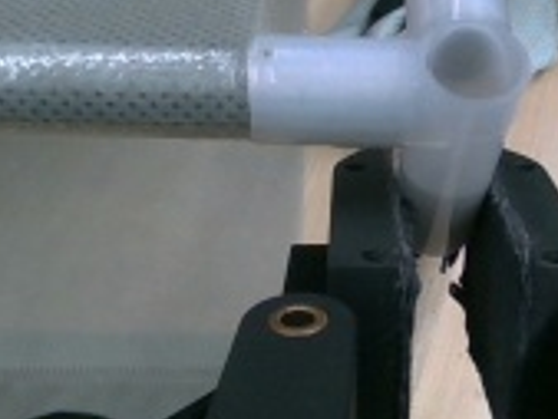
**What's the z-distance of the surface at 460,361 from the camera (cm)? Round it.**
26 cm

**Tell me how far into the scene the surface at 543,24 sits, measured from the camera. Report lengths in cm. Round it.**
28 cm

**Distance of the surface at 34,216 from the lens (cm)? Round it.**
29 cm

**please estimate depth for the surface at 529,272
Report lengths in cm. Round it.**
8 cm

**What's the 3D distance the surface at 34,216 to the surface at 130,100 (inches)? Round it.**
9 in

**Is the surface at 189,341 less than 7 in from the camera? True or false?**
false

